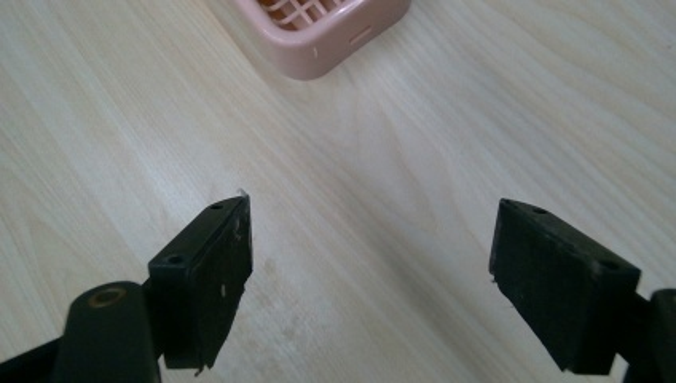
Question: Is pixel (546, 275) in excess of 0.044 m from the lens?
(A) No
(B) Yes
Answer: B

